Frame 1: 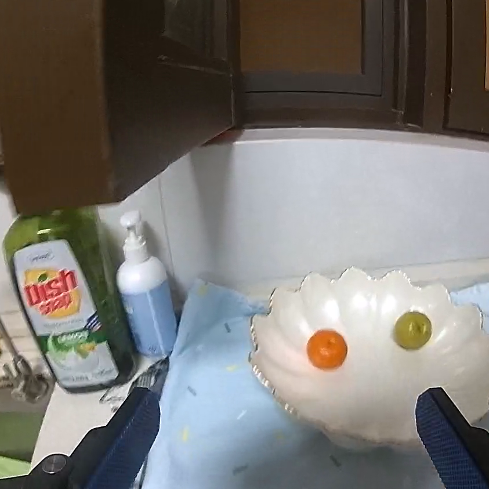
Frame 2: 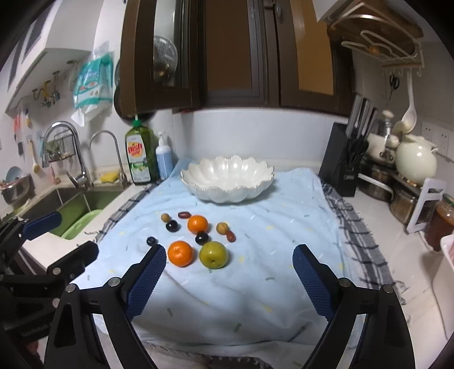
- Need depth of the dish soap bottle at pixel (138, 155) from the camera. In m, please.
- 0.559m.
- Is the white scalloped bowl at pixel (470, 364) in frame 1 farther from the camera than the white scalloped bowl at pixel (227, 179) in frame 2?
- No.
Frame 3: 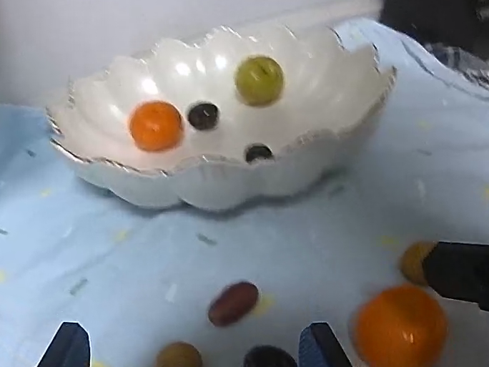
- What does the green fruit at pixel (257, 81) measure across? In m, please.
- 0.049m.
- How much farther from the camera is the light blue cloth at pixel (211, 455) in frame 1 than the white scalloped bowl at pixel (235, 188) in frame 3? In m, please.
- 0.049m.
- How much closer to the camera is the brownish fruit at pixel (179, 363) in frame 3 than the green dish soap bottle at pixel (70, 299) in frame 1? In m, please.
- 0.104m.
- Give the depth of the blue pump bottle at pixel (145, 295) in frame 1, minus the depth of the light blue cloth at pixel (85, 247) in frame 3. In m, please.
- 0.064m.
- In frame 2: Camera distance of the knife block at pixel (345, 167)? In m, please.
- 0.456m.
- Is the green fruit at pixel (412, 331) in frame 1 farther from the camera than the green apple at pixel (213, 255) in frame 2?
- Yes.
